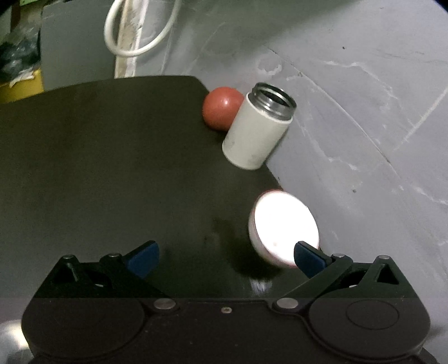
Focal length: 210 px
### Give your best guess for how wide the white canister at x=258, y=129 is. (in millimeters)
65 mm.

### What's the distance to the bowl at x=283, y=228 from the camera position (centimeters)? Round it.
21 cm.

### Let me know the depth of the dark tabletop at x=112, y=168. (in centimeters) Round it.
22 cm.

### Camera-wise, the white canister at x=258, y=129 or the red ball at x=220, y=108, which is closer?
The white canister.

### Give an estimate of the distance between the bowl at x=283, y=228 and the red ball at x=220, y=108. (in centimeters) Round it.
18 cm.

